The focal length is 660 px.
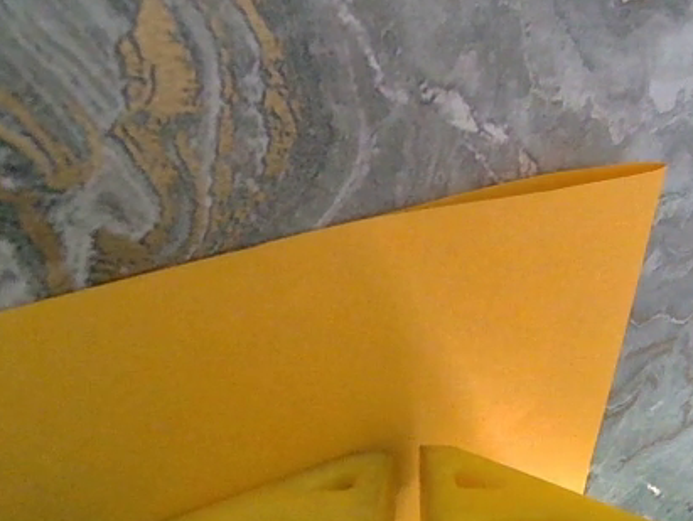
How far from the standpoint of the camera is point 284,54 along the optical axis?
0.204ft

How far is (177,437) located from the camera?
0.224 feet

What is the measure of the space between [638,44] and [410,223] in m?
0.051

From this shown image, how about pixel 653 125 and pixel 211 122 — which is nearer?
pixel 211 122

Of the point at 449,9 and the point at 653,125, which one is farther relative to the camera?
the point at 653,125

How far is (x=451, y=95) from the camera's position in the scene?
77mm

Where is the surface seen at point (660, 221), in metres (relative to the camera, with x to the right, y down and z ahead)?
(0.059, -0.007, 0.121)

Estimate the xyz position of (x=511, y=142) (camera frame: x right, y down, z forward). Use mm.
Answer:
(22, -16, 87)

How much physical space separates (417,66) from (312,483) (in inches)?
1.96

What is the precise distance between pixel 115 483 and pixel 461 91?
0.185 ft

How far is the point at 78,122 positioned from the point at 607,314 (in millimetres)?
93

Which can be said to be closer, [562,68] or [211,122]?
[211,122]

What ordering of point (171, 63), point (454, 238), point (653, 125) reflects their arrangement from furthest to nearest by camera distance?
point (653, 125), point (454, 238), point (171, 63)

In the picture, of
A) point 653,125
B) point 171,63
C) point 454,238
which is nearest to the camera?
point 171,63

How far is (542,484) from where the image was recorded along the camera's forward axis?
7.6 centimetres

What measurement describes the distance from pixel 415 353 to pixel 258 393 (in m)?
0.023

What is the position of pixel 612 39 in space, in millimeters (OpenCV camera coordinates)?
(39, -32, 93)

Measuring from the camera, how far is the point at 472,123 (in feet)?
0.266

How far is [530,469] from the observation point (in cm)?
11.6

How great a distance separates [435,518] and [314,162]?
40 millimetres

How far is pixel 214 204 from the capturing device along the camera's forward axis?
63 millimetres

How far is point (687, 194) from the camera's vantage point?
125mm

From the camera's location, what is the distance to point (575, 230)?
0.099 metres
